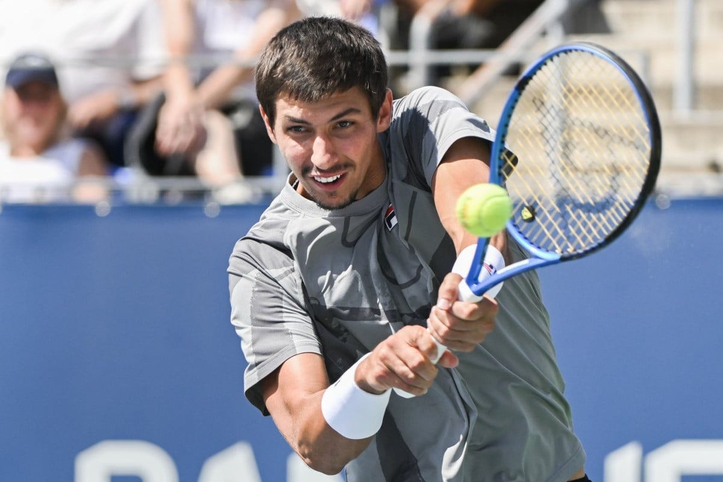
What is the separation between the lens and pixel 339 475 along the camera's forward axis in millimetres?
8523

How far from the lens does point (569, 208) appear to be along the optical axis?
5.55m

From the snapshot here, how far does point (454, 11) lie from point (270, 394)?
21.7 ft

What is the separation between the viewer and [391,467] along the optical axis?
223 inches

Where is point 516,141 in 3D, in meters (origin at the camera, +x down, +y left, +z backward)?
(-0.50, -0.79, -10.94)

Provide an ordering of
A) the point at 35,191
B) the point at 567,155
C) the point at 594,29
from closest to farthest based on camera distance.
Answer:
the point at 567,155 < the point at 35,191 < the point at 594,29

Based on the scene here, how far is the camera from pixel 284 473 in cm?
877

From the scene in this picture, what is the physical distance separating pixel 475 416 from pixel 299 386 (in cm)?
45

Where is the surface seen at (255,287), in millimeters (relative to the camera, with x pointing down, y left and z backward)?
(123, 282, -5734)

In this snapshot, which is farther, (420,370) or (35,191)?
(35,191)

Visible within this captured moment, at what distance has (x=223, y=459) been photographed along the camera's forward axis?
29.2ft

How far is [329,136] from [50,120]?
5616 mm

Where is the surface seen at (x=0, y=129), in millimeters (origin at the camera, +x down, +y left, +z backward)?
(-580, 1873, -11164)

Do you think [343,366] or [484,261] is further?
[343,366]

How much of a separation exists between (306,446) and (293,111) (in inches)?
33.0

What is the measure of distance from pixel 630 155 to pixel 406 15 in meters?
4.27

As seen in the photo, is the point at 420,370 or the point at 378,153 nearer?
the point at 420,370

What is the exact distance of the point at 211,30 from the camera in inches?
443

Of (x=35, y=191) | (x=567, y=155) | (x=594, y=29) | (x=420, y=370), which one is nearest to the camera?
(x=420, y=370)

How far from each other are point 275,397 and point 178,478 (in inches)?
134

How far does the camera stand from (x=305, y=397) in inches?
210

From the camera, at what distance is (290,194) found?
18.5ft

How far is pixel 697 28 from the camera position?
510 inches
